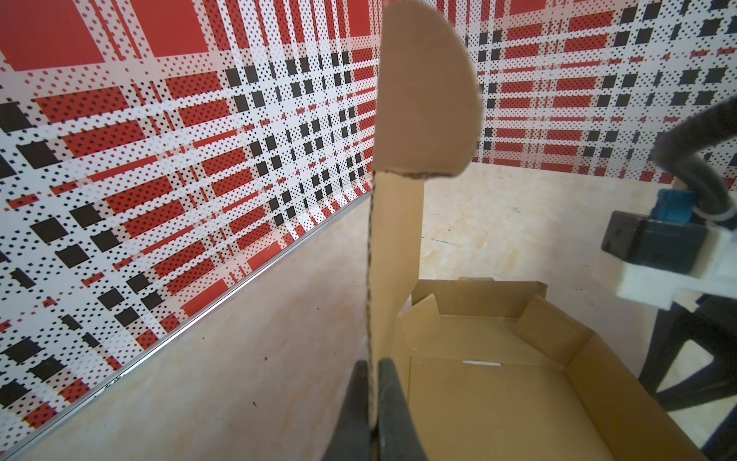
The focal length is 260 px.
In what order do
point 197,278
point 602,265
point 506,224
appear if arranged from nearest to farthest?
point 602,265 < point 197,278 < point 506,224

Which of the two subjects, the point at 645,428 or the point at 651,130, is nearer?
the point at 645,428

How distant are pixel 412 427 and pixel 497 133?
76.2cm

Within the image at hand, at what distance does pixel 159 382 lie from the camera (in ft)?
1.000

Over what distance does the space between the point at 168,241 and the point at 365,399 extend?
16.56 inches

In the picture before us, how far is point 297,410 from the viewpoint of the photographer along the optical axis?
25.9cm

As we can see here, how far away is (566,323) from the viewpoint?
0.247m

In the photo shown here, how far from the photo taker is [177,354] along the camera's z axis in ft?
1.088

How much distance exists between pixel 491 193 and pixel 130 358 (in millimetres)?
665

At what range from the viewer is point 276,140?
0.471 meters

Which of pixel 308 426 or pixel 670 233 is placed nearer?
pixel 670 233

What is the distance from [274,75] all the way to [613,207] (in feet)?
2.054

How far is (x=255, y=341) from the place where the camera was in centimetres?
33.2

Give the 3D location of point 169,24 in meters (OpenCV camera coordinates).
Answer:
(-0.248, -0.230, 0.315)

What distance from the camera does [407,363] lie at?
270mm

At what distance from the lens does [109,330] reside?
0.343 m

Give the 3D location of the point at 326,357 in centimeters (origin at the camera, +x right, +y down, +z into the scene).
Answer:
(-5.5, 14.1, 30.0)
